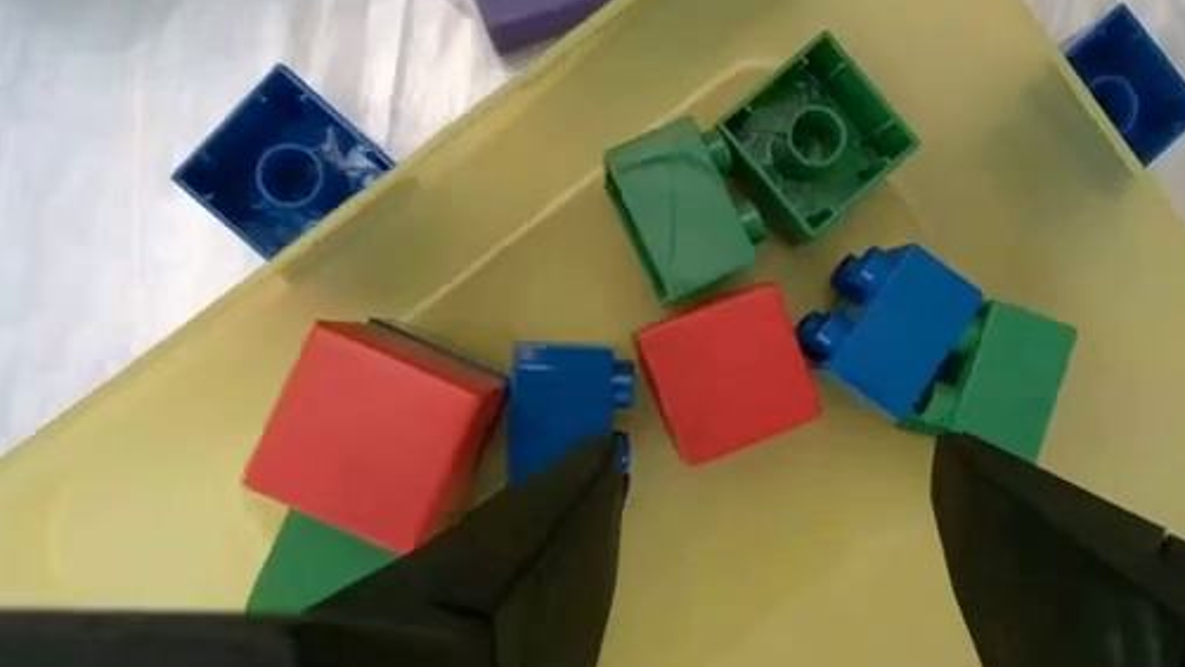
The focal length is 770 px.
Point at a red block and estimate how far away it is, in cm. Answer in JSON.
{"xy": [722, 363], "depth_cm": 14.9}
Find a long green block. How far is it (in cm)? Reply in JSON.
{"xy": [992, 400], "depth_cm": 15.6}
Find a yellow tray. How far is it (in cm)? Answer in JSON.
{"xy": [791, 651], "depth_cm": 18.8}
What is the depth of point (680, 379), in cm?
14.8
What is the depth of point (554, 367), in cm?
14.7
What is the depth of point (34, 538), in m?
0.17
